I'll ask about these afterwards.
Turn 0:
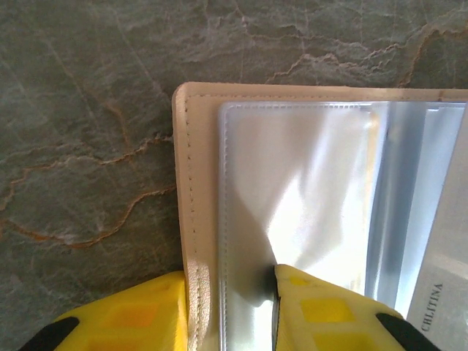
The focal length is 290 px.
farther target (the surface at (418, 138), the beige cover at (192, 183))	the surface at (418, 138)
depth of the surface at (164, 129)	81 mm
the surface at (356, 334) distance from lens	57 mm
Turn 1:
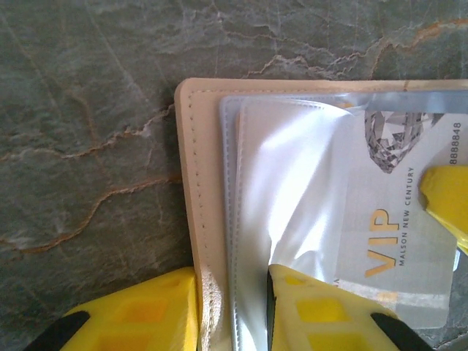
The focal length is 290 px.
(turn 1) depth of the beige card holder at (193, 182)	82 mm
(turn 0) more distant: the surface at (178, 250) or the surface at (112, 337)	the surface at (178, 250)
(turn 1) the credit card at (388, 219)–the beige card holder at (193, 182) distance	79 mm
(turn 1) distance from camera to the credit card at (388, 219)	111 mm
